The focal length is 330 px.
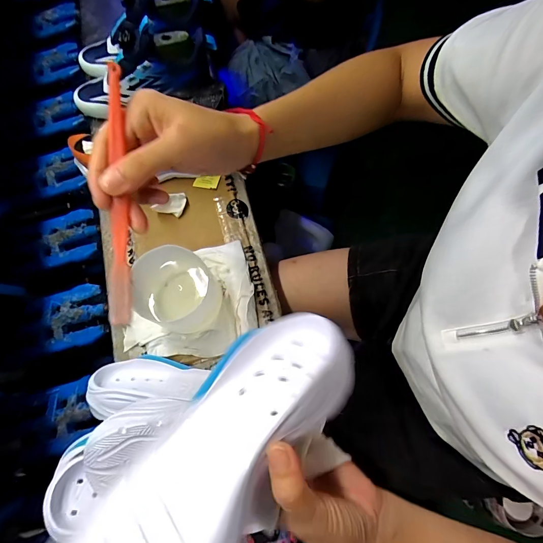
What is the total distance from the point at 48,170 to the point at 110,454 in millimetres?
541

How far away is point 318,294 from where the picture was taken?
51.0cm

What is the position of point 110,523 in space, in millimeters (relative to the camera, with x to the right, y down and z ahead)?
(-95, 149, 192)

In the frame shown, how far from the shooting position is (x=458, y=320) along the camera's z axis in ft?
0.890

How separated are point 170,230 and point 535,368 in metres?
0.460

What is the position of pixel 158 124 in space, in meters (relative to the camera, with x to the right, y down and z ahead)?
(-0.078, -0.102, 0.224)

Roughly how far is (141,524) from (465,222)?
30.5 cm

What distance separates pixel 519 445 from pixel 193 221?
0.450 meters

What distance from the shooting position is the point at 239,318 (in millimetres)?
431

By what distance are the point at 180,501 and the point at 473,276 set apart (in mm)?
260

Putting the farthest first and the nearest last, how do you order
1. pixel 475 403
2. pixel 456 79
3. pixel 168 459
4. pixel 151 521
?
pixel 456 79, pixel 475 403, pixel 168 459, pixel 151 521

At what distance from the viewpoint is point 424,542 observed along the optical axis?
0.735 feet

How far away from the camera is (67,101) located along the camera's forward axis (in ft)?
2.109

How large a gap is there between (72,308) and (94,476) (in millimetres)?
309

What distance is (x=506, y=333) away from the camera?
246 millimetres

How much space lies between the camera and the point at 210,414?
9.00 inches

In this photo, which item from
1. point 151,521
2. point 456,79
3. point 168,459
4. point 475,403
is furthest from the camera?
point 456,79

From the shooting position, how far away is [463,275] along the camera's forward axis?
26.4 cm

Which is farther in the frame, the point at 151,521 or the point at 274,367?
the point at 274,367

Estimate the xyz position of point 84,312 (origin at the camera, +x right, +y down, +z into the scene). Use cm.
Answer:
(-28.6, 6.2, 49.7)

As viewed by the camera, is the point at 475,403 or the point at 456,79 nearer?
the point at 475,403

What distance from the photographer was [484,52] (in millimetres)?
252

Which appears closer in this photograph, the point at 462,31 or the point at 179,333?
the point at 462,31
